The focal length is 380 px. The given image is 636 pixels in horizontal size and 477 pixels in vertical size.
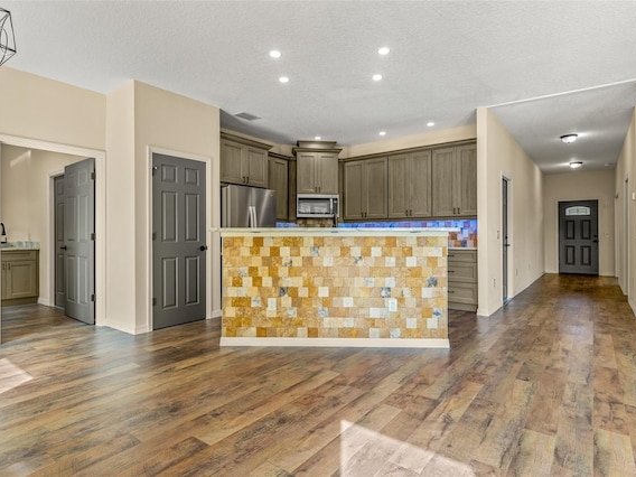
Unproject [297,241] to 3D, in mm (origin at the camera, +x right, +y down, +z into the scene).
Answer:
(-198, 27, 3680)

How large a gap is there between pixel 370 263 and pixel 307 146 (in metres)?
3.70

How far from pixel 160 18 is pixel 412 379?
10.9ft

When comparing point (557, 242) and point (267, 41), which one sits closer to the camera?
point (267, 41)

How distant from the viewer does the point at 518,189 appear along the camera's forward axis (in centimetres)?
703

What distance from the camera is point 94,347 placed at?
3610mm

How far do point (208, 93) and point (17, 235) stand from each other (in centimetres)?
425

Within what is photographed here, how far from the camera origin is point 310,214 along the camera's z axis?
21.9ft

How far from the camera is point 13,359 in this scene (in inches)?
128

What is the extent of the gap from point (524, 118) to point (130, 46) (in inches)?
197

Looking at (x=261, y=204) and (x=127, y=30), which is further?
(x=261, y=204)

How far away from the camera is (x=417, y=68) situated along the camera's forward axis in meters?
3.83

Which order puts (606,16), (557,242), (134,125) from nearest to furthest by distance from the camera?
(606,16) → (134,125) → (557,242)

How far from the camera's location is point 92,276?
4598 millimetres

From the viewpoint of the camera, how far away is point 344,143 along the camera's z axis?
23.2ft

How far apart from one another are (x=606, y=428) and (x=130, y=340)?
387 centimetres

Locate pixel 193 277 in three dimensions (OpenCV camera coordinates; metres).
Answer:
(-1.53, 0.47, 4.71)

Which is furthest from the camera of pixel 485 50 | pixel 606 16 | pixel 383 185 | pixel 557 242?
pixel 557 242

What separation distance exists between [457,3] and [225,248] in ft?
9.10

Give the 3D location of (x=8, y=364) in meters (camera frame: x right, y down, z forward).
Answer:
(-2.54, 1.03, 3.15)

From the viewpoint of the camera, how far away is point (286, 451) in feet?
6.10

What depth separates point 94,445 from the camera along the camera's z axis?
192cm

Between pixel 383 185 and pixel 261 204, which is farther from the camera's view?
pixel 383 185
